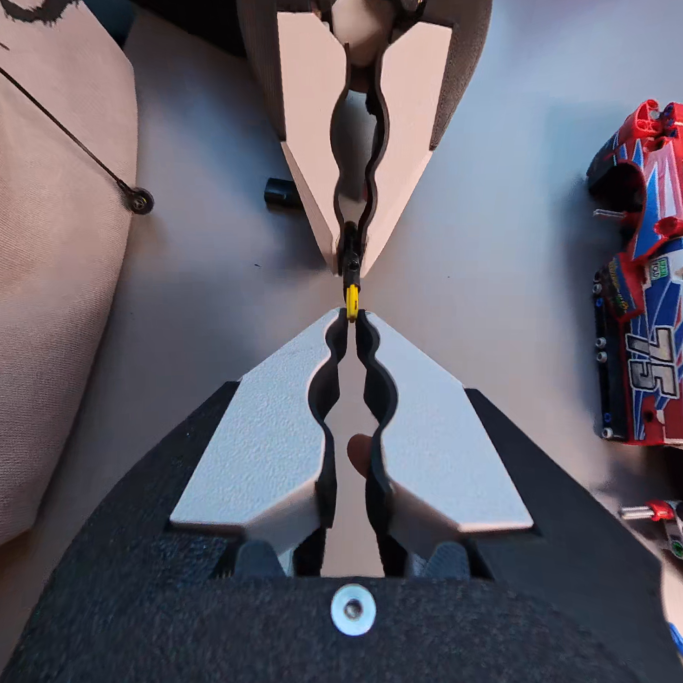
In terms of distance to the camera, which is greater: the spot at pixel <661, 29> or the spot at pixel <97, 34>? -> the spot at pixel <661, 29>
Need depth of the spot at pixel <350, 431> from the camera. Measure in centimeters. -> about 18.1 cm
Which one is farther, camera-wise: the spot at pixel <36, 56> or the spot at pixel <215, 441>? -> the spot at pixel <36, 56>
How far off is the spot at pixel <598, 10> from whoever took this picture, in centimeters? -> about 27.9 cm
